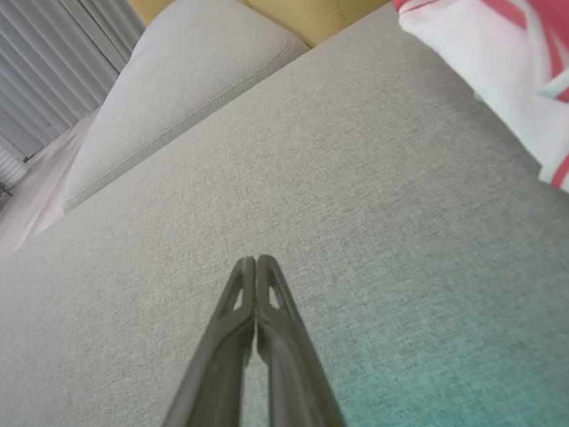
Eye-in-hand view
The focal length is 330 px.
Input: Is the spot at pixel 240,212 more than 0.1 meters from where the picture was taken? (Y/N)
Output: Y
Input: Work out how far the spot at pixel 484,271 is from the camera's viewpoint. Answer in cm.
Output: 12.4
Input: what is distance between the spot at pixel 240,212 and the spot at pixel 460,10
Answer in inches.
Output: 5.7
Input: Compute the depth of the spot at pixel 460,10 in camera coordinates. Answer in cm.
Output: 16.0
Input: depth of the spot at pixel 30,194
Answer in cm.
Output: 233.0
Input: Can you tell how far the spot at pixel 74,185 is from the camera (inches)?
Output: 23.6
